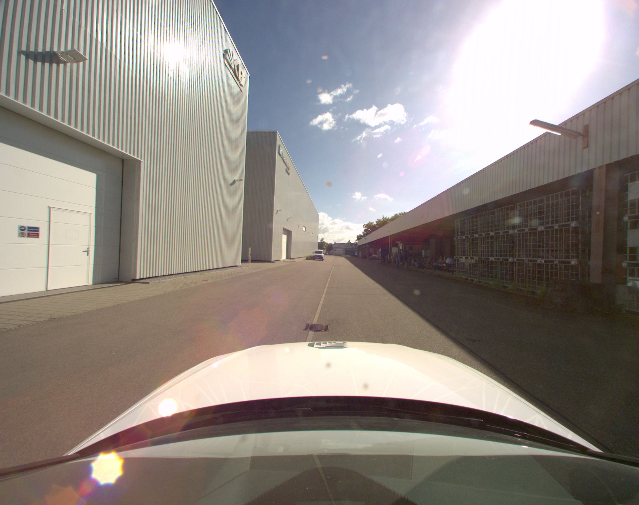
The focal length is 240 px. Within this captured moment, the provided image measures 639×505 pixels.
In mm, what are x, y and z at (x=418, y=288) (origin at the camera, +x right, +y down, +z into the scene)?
(4050, 1571, 10205)

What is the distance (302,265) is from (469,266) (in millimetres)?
14730

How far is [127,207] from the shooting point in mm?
8713

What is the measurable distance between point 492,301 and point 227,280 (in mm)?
10202

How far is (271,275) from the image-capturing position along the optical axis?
545 inches

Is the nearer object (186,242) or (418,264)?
(186,242)

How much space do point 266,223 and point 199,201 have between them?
1418cm

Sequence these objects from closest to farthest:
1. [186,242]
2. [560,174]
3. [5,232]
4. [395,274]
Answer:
[5,232]
[560,174]
[186,242]
[395,274]

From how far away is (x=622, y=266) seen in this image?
19.7 ft

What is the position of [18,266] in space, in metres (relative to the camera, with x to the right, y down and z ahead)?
(-7.54, 0.38, 5.91)

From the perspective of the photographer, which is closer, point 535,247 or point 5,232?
point 5,232

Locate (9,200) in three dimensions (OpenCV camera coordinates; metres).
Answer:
(-7.51, -1.19, 5.72)

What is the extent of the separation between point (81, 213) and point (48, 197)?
0.91 metres

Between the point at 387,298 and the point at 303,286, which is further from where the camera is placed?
the point at 303,286

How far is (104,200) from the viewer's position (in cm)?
803

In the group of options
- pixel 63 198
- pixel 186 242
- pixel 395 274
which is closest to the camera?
pixel 63 198

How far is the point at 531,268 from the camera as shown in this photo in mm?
8909

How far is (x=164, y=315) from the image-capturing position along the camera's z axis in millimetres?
5133

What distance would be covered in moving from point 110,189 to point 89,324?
6046mm

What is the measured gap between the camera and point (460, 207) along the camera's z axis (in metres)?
13.9

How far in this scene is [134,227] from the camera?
8668 millimetres

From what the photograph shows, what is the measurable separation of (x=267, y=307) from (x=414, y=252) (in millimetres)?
30574

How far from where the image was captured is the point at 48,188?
6.45 meters
